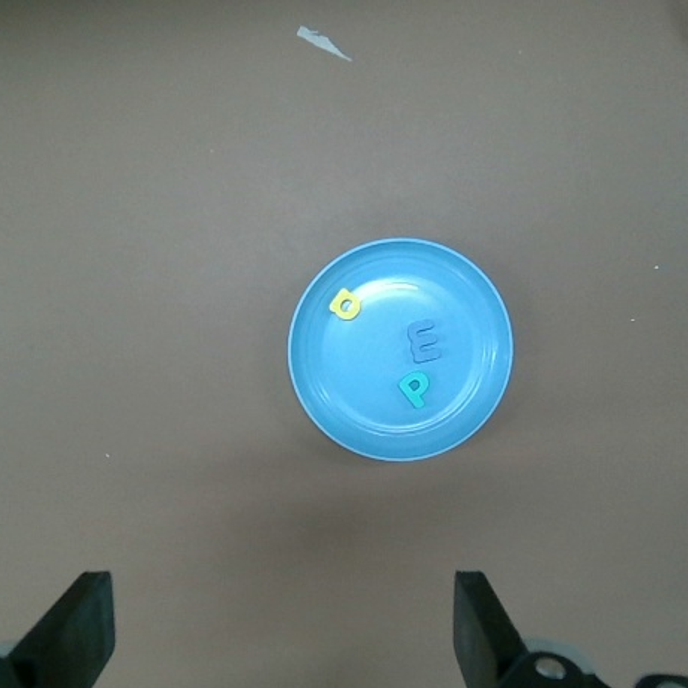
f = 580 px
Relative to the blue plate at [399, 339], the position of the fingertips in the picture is lower.
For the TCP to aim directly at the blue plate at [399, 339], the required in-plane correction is 7.9 cm right and 5.3 cm up.
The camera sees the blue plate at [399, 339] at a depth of 52.6 cm.
